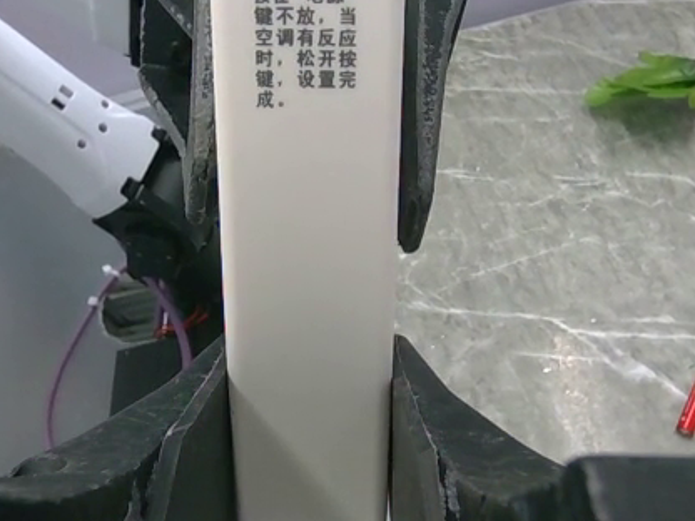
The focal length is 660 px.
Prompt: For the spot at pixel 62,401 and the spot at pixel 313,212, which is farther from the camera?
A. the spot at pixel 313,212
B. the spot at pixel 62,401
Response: B. the spot at pixel 62,401

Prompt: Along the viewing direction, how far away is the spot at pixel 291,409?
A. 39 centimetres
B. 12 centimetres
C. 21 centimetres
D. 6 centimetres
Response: B. 12 centimetres

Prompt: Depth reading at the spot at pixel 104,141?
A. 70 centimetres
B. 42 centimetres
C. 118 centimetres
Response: B. 42 centimetres

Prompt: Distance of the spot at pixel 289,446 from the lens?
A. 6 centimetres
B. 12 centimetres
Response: B. 12 centimetres

